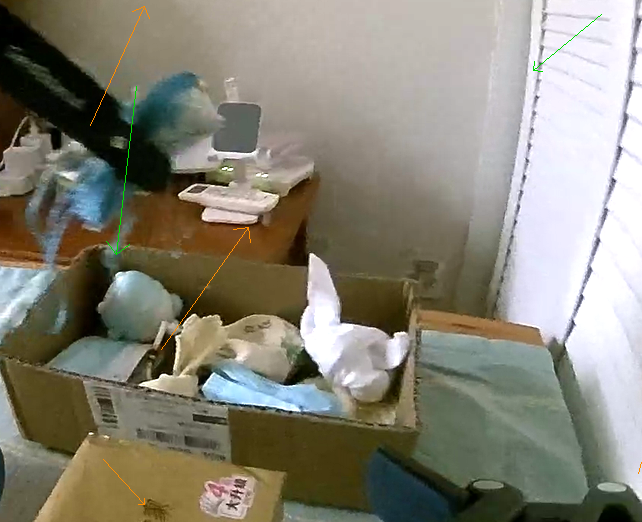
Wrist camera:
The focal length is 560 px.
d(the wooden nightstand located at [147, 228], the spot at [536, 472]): 22.1 inches
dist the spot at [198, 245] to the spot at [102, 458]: 18.5 inches
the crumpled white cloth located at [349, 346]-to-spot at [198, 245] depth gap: 14.0 inches
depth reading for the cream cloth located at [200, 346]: 12.9 inches
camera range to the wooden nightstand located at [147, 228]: 27.9 inches
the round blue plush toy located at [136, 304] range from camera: 13.7 inches
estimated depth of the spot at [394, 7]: 32.9 inches
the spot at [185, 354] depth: 12.6 inches
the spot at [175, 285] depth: 14.9 inches
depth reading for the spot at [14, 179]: 31.1 inches
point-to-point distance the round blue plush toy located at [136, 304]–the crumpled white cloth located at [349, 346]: 5.4 inches
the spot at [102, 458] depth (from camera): 8.7 inches
